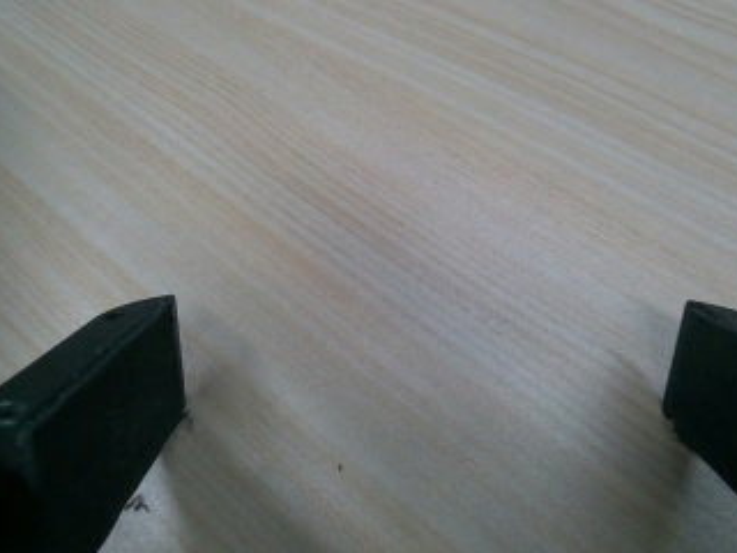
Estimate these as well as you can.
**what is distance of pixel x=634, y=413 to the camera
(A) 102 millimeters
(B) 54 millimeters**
A

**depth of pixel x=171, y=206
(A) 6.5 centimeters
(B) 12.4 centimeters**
B

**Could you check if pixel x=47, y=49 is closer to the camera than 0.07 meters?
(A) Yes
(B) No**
B

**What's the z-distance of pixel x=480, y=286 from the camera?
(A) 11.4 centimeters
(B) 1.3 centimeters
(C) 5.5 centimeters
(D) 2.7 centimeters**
A

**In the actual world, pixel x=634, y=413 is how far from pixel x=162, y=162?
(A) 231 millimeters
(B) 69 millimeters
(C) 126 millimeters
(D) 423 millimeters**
C

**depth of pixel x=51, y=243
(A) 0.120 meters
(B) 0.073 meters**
A

